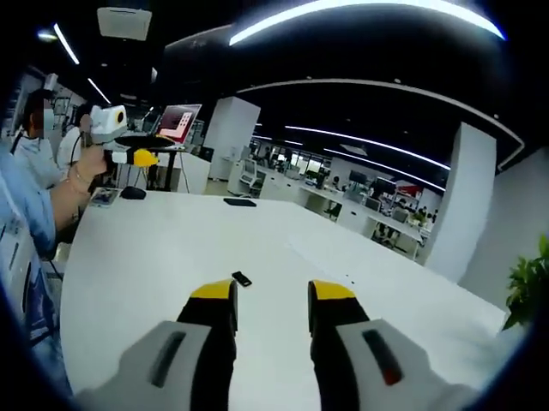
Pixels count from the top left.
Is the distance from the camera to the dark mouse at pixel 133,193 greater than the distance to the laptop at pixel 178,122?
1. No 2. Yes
1
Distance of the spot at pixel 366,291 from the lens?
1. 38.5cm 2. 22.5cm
1
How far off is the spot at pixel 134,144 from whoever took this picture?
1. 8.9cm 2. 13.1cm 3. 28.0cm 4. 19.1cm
3
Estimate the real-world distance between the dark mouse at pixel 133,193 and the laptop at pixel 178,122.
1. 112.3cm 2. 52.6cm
2
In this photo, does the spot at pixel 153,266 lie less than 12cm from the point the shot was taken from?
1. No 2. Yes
1
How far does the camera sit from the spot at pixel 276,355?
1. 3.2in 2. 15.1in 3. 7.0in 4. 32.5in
3
